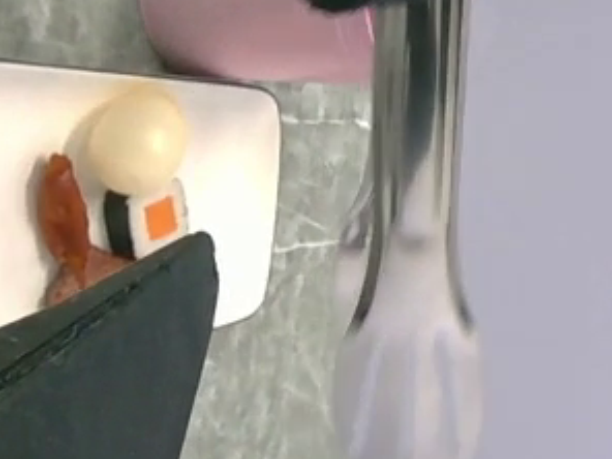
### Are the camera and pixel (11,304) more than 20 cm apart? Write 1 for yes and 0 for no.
1

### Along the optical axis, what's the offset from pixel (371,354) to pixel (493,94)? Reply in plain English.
Along the optical axis, pixel (493,94) is offset behind pixel (371,354) by 50.3 cm.

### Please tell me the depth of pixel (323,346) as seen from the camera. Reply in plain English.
The picture puts pixel (323,346) at a depth of 69.3 cm.

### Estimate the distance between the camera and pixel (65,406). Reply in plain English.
Pixel (65,406) appears at a camera distance of 9.9 cm.

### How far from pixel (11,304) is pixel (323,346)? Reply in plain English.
The direct distance between pixel (323,346) and pixel (11,304) works out to 30.7 cm.

